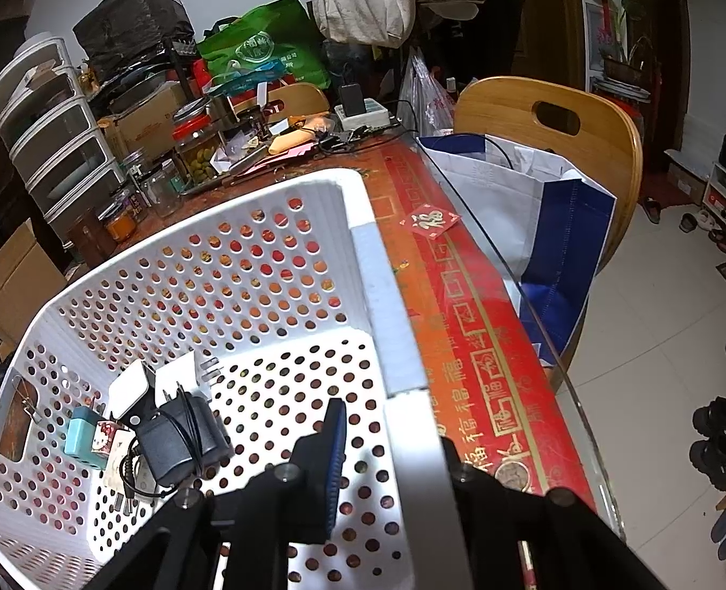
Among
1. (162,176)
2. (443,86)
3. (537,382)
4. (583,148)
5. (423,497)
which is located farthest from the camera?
(443,86)

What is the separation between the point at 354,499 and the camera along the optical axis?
15.8 cm

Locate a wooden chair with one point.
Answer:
(552,127)

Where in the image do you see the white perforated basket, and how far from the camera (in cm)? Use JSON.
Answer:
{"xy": [375, 256], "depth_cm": 10.8}

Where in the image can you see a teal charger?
[87, 430]

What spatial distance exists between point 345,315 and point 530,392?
0.14 meters

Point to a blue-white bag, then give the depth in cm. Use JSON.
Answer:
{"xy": [536, 224], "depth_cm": 41.6}

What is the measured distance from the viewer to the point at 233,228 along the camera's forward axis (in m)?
0.19

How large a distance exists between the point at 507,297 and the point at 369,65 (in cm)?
106.4

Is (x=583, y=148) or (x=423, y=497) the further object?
(x=583, y=148)

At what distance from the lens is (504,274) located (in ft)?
0.89

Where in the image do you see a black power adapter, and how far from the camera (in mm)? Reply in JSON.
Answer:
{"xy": [177, 438], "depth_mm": 168}

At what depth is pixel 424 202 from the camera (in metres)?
0.38

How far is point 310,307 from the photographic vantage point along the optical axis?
9.21 inches

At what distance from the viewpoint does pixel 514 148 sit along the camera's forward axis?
502mm

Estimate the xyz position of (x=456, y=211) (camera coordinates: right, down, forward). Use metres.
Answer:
(0.104, -0.095, 0.351)

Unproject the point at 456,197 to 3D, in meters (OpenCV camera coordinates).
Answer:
(0.111, -0.119, 0.375)

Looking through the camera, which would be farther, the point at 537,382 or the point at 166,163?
the point at 166,163

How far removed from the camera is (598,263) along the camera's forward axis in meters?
0.39

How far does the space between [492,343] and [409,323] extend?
0.16 metres

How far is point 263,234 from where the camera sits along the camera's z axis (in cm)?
19.8

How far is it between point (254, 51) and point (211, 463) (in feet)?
3.80
